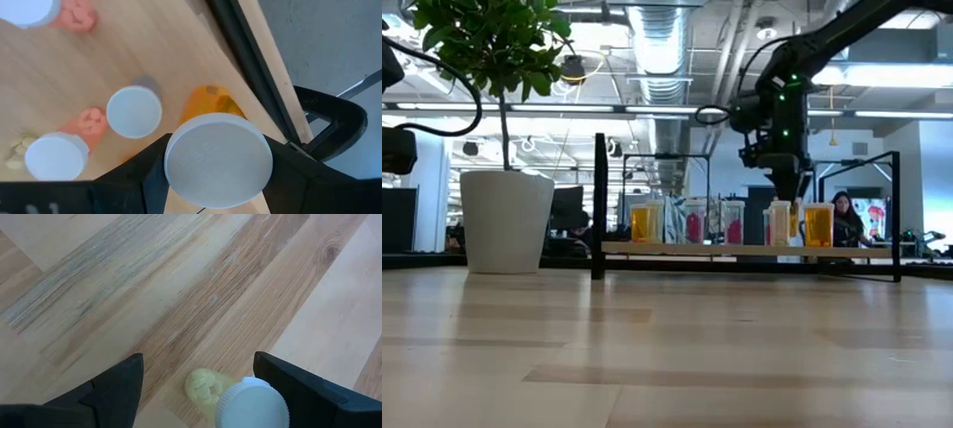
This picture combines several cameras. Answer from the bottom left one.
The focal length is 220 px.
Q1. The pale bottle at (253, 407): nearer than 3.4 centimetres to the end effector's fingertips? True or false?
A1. false

